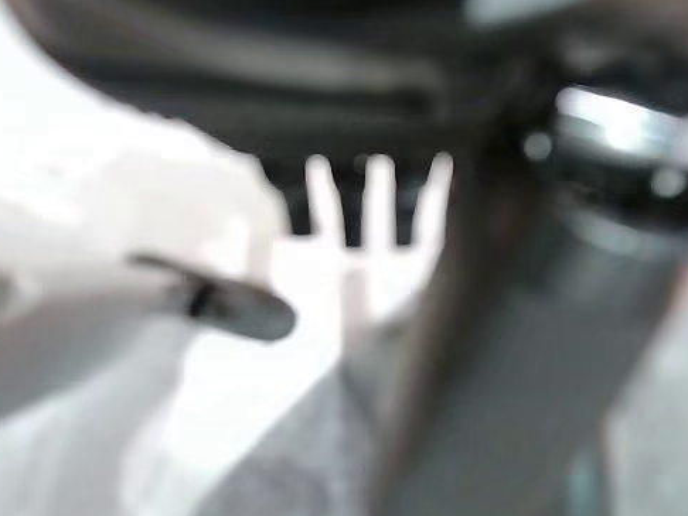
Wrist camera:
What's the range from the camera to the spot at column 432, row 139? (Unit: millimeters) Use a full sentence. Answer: From where the picture was taken, the spot at column 432, row 139 is about 62 mm away.
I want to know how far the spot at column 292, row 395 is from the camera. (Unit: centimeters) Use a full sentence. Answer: The spot at column 292, row 395 sits 45.2 cm from the camera.
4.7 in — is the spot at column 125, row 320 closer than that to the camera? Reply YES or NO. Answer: NO
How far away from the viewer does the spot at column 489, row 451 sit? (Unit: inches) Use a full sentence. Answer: The camera is separated from the spot at column 489, row 451 by 2.8 in.
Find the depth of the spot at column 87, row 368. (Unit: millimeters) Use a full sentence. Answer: The range from the camera to the spot at column 87, row 368 is 232 mm.
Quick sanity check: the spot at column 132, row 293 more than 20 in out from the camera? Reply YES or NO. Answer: NO
